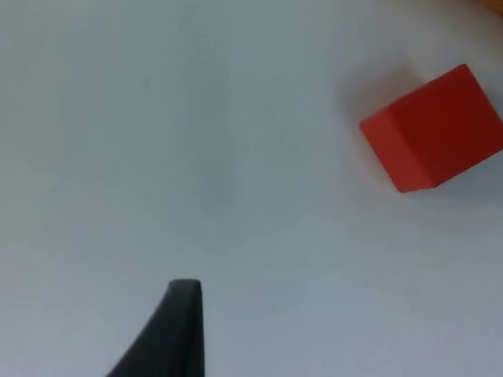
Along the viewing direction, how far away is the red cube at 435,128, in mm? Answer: Approximately 306 millimetres.
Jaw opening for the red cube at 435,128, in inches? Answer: Approximately 2.6 inches.
